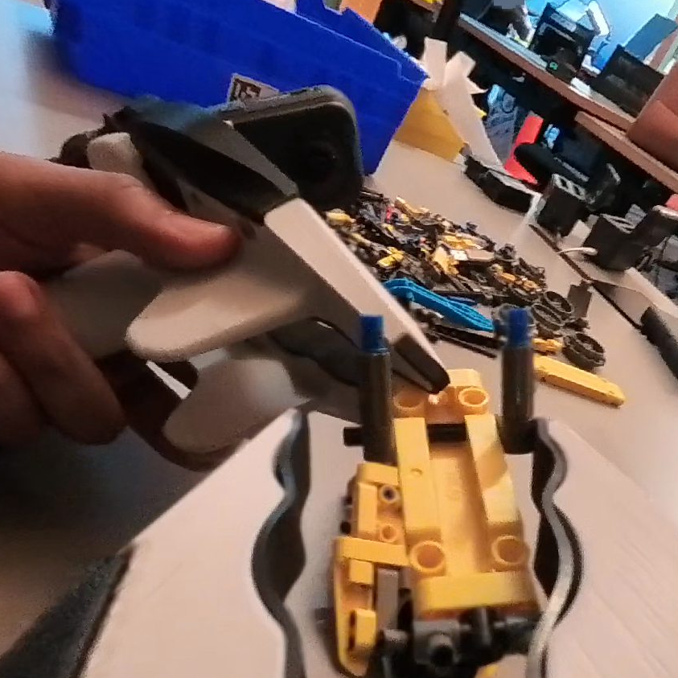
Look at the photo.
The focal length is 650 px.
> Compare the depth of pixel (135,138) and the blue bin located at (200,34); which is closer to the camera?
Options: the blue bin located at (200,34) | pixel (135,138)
pixel (135,138)
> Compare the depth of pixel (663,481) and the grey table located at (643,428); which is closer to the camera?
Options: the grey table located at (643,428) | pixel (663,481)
pixel (663,481)
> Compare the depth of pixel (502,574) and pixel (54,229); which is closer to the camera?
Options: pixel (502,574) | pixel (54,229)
pixel (502,574)
